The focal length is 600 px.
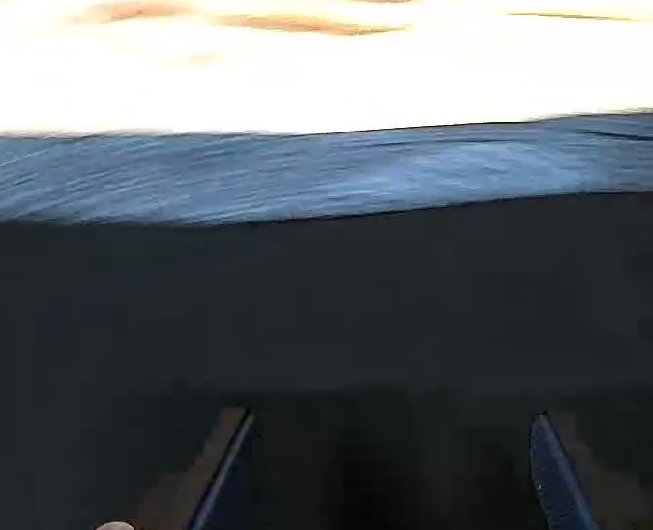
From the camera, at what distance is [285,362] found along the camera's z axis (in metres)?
0.177

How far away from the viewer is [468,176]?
0.192 metres

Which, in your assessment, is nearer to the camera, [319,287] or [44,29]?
[319,287]

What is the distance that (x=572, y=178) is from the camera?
18.7 cm

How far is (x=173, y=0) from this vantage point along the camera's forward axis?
266 millimetres

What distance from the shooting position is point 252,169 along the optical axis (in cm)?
21.2

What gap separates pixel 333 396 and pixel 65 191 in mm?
134

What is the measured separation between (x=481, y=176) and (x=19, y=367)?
6.74 inches

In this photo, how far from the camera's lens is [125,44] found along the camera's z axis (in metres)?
0.267

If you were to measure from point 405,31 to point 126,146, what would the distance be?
136 millimetres

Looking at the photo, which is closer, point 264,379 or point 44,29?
point 264,379

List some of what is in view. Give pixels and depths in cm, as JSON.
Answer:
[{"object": "black pants", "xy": [197, 304], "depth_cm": 19.0}, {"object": "peach sheet", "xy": [294, 62], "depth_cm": 26.1}]

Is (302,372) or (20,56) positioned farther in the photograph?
(20,56)

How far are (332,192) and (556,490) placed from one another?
0.131 meters

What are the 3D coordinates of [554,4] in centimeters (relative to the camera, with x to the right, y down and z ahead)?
(11.1, -13.1, 26.2)

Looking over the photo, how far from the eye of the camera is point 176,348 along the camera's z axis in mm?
184

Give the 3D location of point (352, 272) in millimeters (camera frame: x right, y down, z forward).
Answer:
(8, 2, 188)

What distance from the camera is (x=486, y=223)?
0.187 meters
